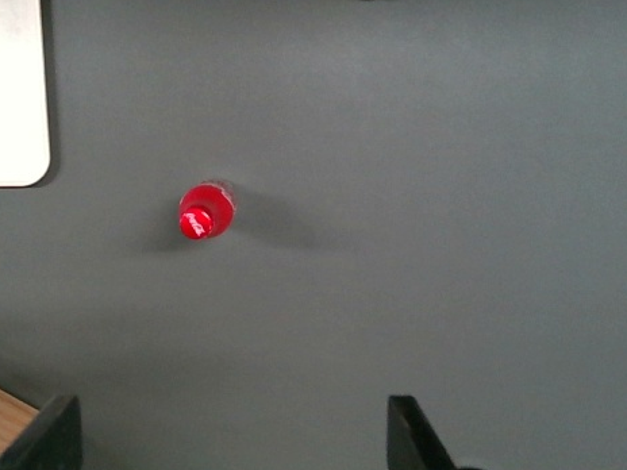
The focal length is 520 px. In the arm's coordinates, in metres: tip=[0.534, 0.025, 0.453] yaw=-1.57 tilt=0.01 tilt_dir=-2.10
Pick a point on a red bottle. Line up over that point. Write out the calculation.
Red bottle: pixel (206, 211)
Where the gripper would land: (251, 217)
Gap right in the image ≈ -0.035 m
Gap up in the image ≈ 0.027 m
Image right, in the arm's axes = (cos(yaw), sin(yaw)) = (cos(-1.57), sin(-1.57)) = (0.001, -1.000)
Image up, in the arm's axes = (-sin(yaw), cos(yaw)) = (1.000, 0.001)
Move = gap right × image right + gap up × image up = -0.035 × (0.001, -1.000) + 0.027 × (1.000, 0.001) = (0.027, 0.035) m
Goal = tip + move = (0.534, 0.025) + (0.027, 0.035) = (0.561, 0.060) m
Length of the move = √(0.027² + 0.035²) = 0.044 m
Lined up before moving (within 0.02 m)? 0.044 ≥ 0.02, so no
